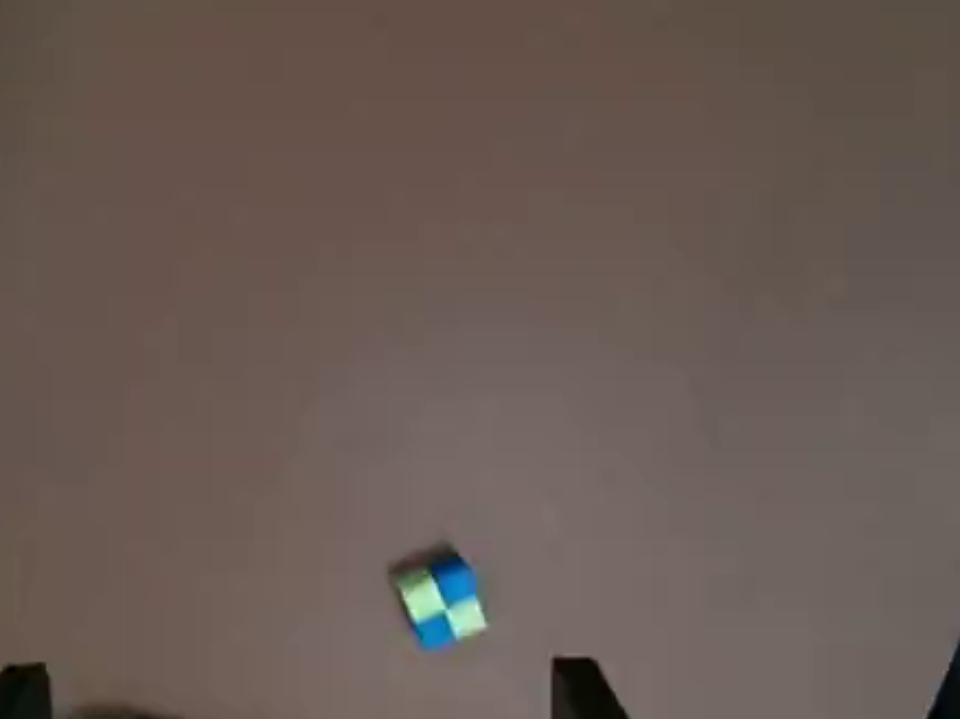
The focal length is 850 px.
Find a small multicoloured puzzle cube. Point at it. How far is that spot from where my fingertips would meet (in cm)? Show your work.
Where the fingertips would meet: pixel (309, 665), depth ≈ 15.6 cm
Small multicoloured puzzle cube: pixel (437, 592), depth ≈ 48.4 cm
Ahead = object depth - fingertip depth = 48.4 - 15.6 = 32.8 cm
Right of the fingertips ≈ 5.5 cm
Down from the fingertips ≈ 7.4 cm
Distance = √(ahead² + right² + down²) = √(32.8² + 5.5² + 7.4²) = 34.1 cm
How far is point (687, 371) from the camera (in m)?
0.51
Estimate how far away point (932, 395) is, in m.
0.54
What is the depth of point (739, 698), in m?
0.55
